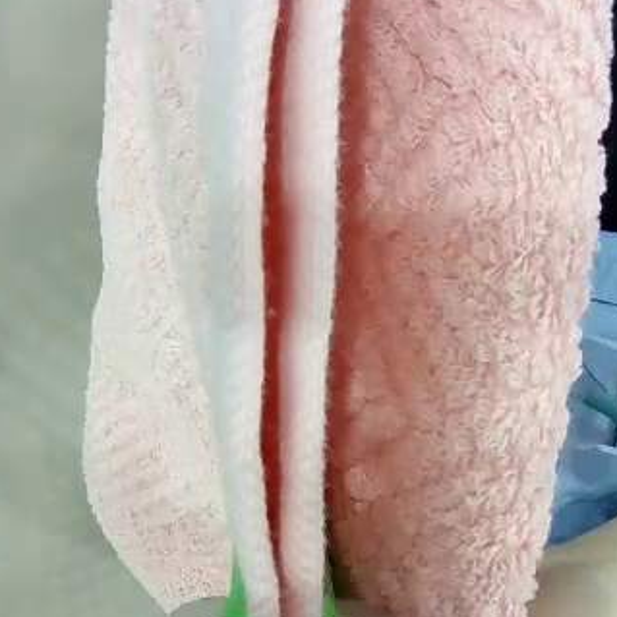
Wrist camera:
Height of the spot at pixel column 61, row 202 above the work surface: 0.0 centimeters
